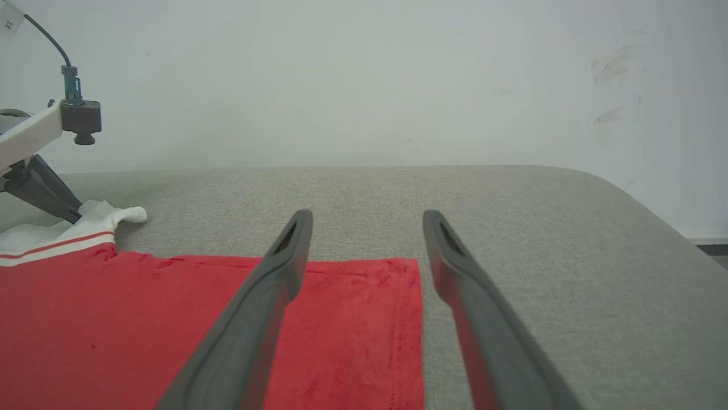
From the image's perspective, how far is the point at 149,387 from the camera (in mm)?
162

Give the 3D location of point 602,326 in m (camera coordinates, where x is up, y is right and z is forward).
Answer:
(-0.086, 0.166, 0.185)

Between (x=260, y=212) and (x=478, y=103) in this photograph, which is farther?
(x=478, y=103)

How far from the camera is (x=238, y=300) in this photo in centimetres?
6.9

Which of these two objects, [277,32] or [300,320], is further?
[277,32]

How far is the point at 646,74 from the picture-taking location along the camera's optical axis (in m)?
0.445

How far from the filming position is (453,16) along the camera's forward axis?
43.0cm

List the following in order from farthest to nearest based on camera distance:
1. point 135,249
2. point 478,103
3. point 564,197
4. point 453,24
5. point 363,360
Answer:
point 478,103, point 453,24, point 564,197, point 135,249, point 363,360

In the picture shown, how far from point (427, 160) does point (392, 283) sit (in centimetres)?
38.4

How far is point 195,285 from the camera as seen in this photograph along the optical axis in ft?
0.728

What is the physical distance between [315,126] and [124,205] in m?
0.323

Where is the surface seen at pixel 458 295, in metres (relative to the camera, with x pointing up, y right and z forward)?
(-0.026, 0.027, 0.077)

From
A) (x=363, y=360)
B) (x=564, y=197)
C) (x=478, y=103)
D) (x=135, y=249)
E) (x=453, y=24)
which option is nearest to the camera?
(x=363, y=360)

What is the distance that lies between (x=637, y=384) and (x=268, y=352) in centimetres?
21.8

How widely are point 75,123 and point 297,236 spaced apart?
0.350 m

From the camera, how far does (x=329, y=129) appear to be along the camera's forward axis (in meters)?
0.540

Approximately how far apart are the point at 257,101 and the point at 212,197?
259mm

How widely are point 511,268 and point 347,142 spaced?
1.294ft

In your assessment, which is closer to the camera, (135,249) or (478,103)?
(135,249)

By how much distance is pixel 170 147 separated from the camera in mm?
594

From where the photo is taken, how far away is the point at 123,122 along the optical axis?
576 millimetres

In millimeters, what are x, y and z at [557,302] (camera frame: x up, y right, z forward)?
(-74, 145, 202)

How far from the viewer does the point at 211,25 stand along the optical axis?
0.466 metres
